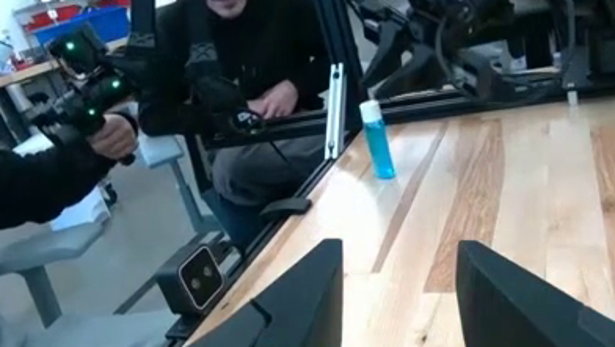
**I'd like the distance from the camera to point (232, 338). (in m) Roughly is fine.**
0.07

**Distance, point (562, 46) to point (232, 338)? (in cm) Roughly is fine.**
68

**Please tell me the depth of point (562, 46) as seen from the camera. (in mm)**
628

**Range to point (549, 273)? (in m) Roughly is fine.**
0.36

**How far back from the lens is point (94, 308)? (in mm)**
2361

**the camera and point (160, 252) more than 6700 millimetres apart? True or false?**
false

